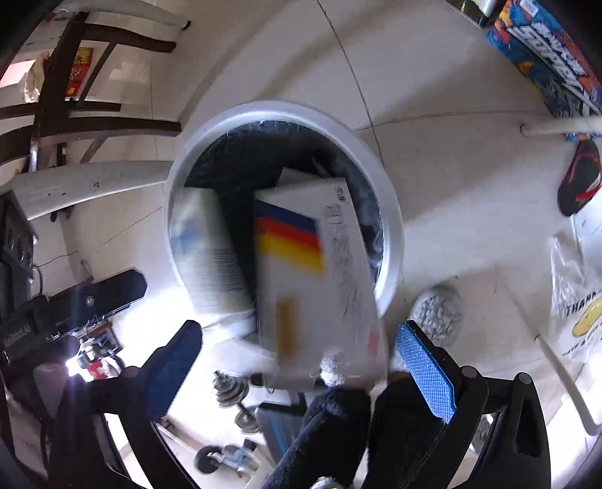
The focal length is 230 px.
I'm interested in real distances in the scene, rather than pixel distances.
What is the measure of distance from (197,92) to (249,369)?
0.81 meters

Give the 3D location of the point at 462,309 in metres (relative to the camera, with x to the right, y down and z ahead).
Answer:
(0.301, 0.099, 0.346)

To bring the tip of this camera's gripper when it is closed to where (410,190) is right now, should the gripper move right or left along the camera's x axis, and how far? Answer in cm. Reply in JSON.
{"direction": "right", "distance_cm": 19.0}

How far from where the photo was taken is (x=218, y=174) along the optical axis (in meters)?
0.25

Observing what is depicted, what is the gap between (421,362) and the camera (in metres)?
0.08

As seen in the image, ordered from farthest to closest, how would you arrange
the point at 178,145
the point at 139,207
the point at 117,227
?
1. the point at 117,227
2. the point at 139,207
3. the point at 178,145

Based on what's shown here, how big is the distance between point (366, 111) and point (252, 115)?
28.2cm

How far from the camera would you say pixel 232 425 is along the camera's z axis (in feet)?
2.80

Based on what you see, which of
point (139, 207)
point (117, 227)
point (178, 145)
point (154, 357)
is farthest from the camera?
point (117, 227)

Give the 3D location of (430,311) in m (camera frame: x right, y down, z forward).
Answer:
(0.232, 0.099, 0.359)

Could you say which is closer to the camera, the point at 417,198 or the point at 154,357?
the point at 154,357

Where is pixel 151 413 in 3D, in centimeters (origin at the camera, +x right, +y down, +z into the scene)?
(-5.1, 5.4, 5.2)

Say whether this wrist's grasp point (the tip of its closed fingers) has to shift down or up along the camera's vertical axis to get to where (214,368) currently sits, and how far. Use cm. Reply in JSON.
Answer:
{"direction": "down", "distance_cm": 37.2}

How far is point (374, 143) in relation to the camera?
359 millimetres

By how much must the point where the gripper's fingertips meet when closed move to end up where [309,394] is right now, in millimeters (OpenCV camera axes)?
(23, 349, 433)

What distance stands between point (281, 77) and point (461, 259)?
50.7cm

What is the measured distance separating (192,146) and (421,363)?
0.809ft

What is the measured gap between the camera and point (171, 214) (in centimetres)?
22.3

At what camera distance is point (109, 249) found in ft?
2.69

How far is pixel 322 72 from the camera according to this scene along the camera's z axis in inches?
13.52

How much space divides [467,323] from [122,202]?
44.95 inches

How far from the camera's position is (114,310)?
86mm

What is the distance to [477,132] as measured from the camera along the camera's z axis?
0.28 metres

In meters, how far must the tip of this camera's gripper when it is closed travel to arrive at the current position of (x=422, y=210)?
0.34

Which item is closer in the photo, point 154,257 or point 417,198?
point 417,198

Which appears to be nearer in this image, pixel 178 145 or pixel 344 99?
pixel 344 99

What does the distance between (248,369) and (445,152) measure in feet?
2.47
